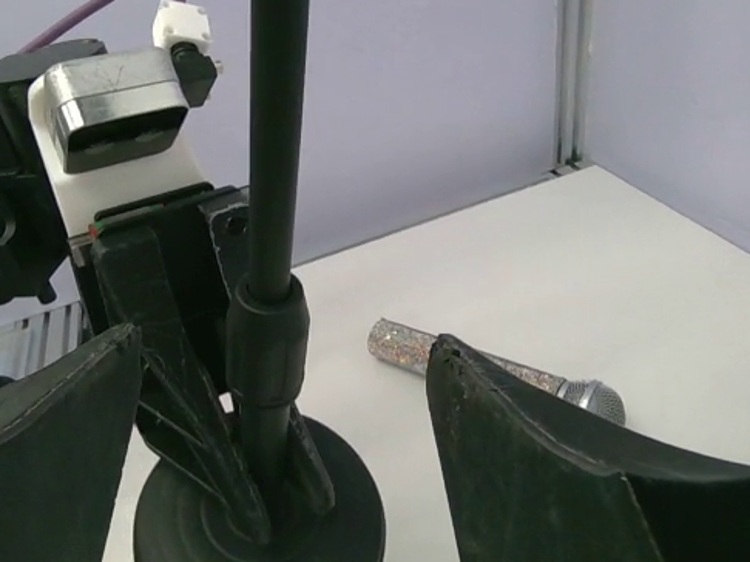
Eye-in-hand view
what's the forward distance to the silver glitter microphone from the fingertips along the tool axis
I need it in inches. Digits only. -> 9.3
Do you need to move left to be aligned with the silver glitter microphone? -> nope
